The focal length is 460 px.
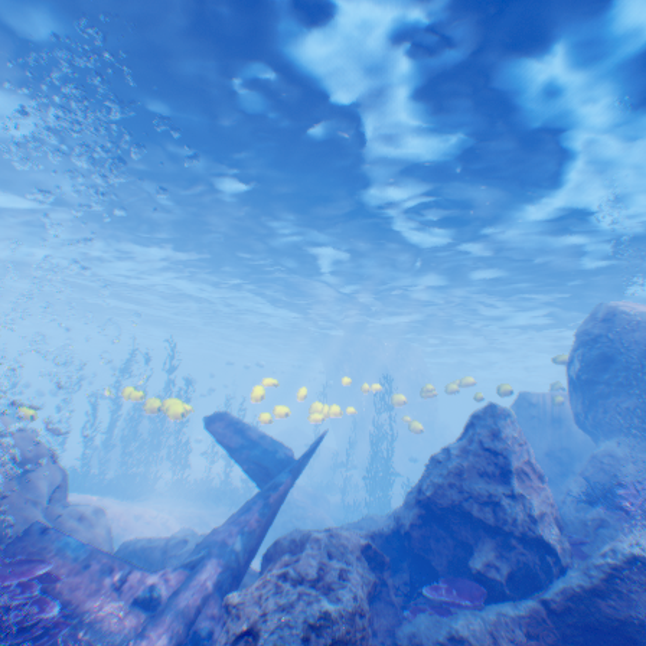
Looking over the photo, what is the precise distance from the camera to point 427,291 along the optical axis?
27740 millimetres

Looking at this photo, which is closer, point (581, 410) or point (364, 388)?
point (581, 410)

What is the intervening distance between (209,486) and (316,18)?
24.6 meters

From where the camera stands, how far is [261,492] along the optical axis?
32.2ft

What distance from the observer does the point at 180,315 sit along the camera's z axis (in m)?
43.7

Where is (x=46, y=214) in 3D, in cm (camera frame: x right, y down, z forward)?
(-1311, -531, 2285)

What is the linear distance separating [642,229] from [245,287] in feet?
75.5

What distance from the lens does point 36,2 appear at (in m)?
10.3

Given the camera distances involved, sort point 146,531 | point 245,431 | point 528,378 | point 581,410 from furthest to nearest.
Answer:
point 528,378, point 146,531, point 581,410, point 245,431

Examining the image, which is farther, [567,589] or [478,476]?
[478,476]

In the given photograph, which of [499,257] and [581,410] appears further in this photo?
[499,257]

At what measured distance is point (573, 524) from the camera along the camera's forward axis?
31.1 ft

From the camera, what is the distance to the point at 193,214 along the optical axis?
20628 mm

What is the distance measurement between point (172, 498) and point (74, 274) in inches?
708

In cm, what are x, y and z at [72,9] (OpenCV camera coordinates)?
(-555, -704, 1032)

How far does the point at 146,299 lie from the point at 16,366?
50.7 feet

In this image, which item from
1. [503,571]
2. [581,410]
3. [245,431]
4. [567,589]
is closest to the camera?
[567,589]

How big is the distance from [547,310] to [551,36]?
881 inches

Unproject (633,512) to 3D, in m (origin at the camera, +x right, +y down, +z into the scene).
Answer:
(5.91, 3.57, 8.57)

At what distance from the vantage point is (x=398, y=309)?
32.6 metres

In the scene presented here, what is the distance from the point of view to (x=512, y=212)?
16.7 meters

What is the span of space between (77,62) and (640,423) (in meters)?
16.8

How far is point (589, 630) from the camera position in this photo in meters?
6.86
